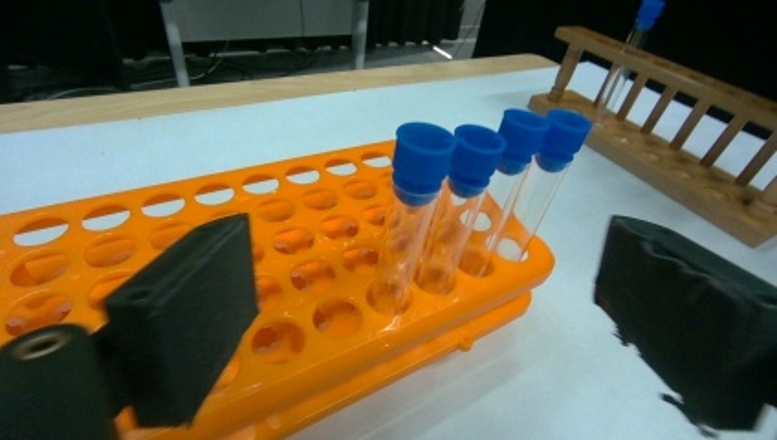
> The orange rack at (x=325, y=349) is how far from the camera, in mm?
Maybe 137 millimetres.
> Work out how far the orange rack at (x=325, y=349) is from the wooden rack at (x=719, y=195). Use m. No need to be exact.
Estimated: 0.35 metres.
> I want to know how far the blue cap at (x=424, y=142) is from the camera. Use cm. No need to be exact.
About 11 centimetres from the camera.
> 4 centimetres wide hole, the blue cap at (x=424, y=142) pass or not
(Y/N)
Y
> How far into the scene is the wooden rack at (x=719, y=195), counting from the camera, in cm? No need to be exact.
Around 32 centimetres.
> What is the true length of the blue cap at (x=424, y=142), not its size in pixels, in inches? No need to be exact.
1 inch, roughly.
